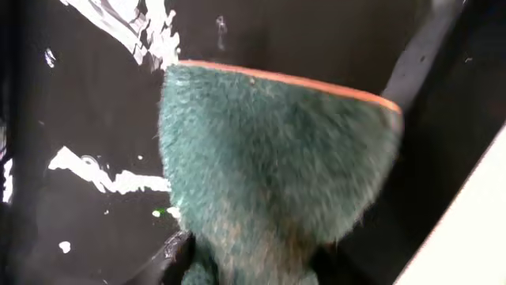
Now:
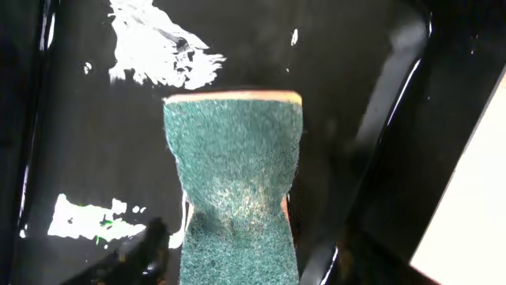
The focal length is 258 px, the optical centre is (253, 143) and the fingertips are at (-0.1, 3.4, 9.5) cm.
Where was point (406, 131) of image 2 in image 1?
[438, 92]
